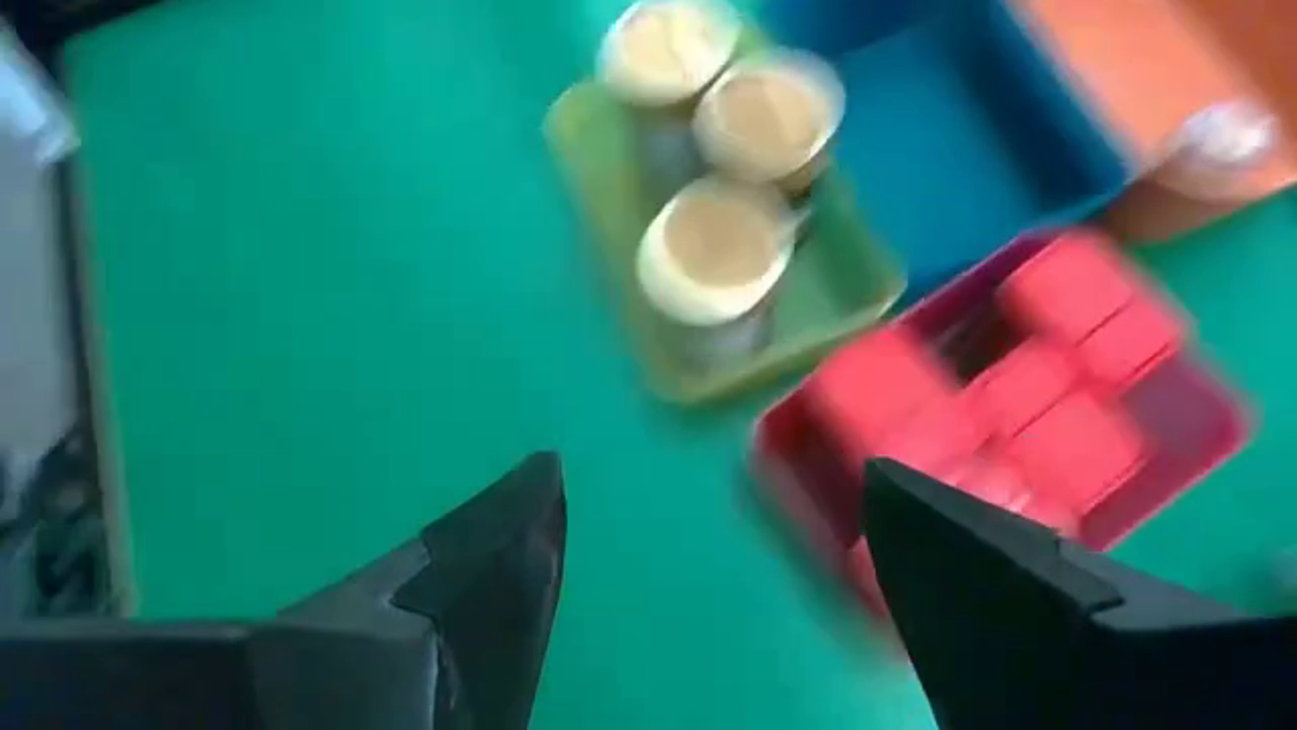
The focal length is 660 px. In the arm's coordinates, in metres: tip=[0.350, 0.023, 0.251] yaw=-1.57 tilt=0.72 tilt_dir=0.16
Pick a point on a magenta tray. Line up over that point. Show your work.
Magenta tray: at (1188, 428)
Where the gripper would land: (742, 567)
Error right in the image ≈ 0.191 m
Error up in the image ≈ 0.053 m
Image right, in the arm's axes = (cos(yaw), sin(yaw)) = (cos(-1.57), sin(-1.57)) = (0.001, -1.000)
Image up, in the arm's axes = (-sin(yaw), cos(yaw)) = (1.000, 0.001)
Move = error right × image right + error up × image up = 0.191 × (0.001, -1.000) + 0.053 × (1.000, 0.001) = (0.053, -0.191) m
Target = tip + move = (0.350, 0.023) + (0.053, -0.191) = (0.403, -0.168) m
Distance to move = √(0.053² + (-0.191)²) = 0.198 m
Lined up before the move (within 0.02 m)? 0.198 ≥ 0.02, so no
